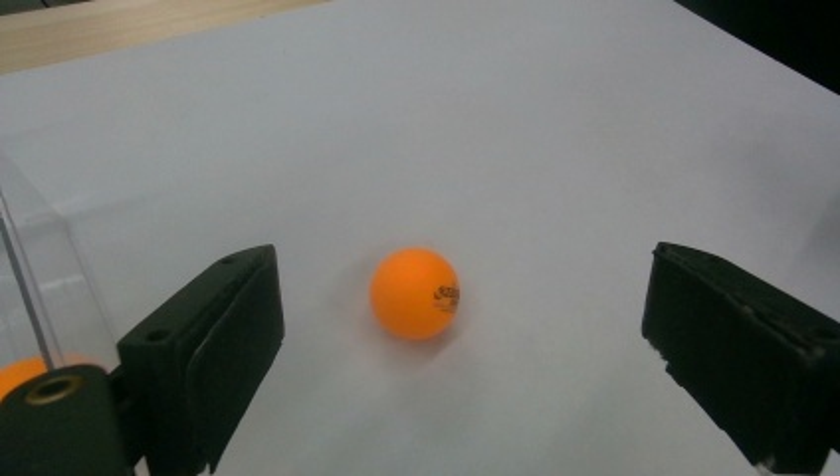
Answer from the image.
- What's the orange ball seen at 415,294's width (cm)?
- 3.7 centimetres
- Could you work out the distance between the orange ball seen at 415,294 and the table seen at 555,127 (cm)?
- 19.3 centimetres
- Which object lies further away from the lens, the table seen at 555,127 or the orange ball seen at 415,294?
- The table
